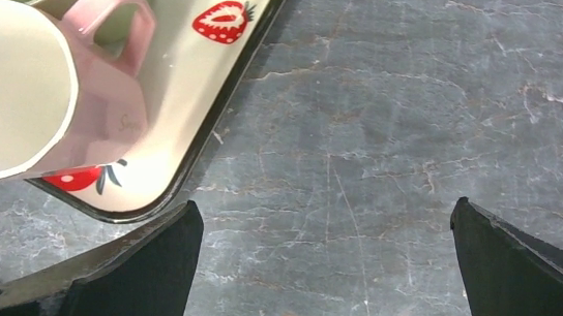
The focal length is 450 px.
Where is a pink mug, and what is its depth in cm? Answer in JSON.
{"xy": [21, 100], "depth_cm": 25.4}
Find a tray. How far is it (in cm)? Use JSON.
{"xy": [121, 191], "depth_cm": 30.7}
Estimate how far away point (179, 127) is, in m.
0.31
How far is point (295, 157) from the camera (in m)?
0.31
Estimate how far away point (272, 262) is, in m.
0.31
